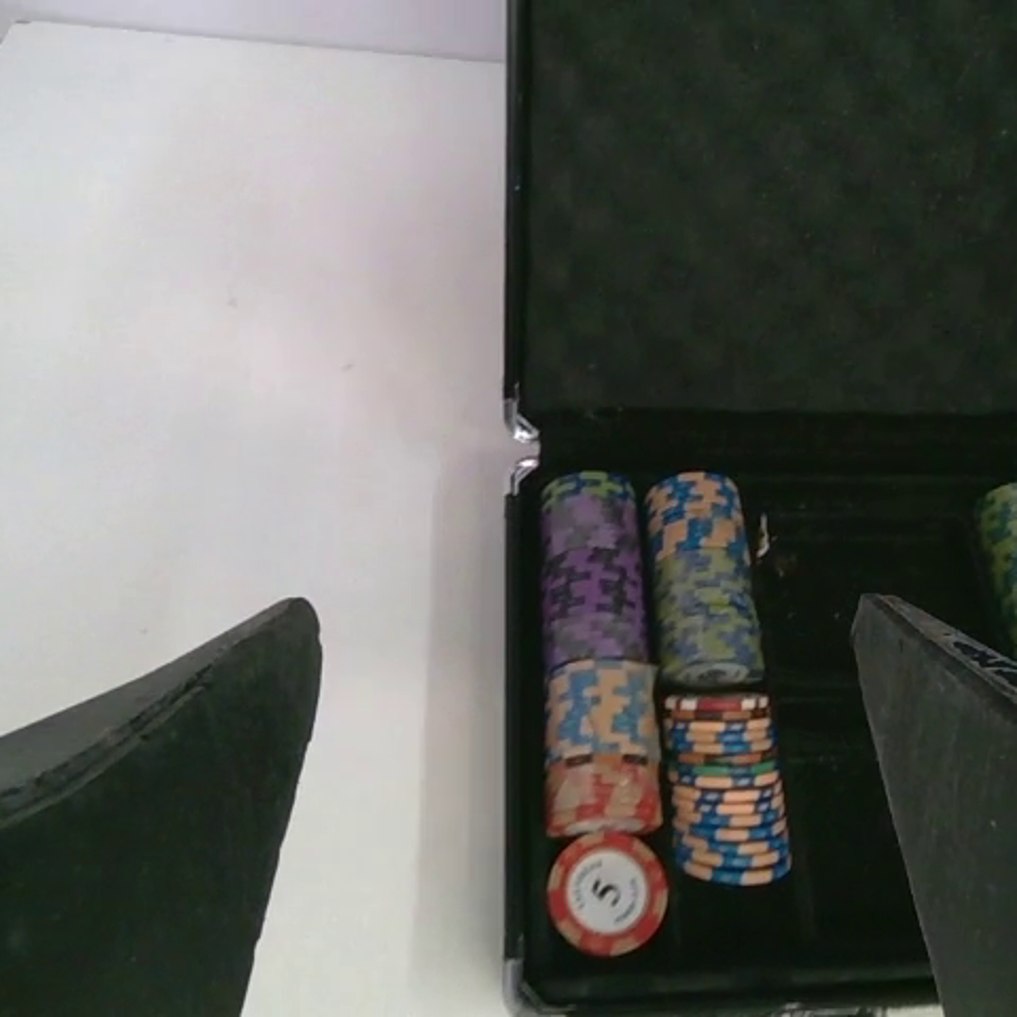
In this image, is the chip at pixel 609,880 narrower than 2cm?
no

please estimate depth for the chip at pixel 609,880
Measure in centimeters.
30.7cm

